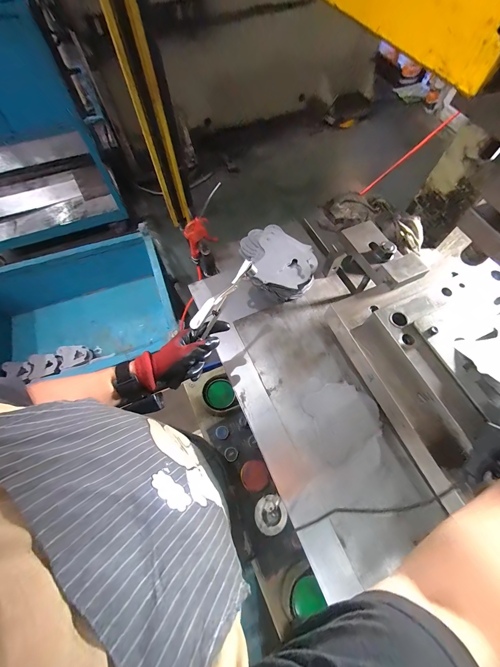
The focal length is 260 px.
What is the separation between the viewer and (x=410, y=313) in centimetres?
43.5

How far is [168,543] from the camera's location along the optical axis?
21.4 cm

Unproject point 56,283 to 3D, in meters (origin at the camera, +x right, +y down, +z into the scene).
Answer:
(-1.150, -0.299, 1.527)

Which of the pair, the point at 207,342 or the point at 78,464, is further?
the point at 207,342

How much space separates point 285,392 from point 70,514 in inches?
17.18

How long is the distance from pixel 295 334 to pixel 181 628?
51.9 centimetres

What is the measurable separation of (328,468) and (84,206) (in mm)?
2460

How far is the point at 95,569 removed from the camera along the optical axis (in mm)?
178

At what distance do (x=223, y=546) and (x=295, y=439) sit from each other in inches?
12.75

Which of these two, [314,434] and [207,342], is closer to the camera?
[207,342]

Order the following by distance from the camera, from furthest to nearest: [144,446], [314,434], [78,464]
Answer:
[314,434] > [144,446] > [78,464]

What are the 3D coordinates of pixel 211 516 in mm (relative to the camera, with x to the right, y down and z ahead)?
(-38, 183, 257)

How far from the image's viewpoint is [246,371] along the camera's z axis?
59.1 cm

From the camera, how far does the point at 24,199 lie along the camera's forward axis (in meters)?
1.849

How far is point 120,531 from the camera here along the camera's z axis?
0.670ft

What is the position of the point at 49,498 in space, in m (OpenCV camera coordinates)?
(-0.147, 0.121, 0.188)

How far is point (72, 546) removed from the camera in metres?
0.179

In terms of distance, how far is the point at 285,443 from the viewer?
1.777 ft

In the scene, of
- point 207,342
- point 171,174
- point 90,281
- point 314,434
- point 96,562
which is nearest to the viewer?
point 96,562

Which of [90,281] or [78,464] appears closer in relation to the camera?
[78,464]

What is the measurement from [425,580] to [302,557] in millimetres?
371

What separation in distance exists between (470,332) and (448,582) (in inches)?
13.68

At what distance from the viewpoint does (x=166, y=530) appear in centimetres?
22.0
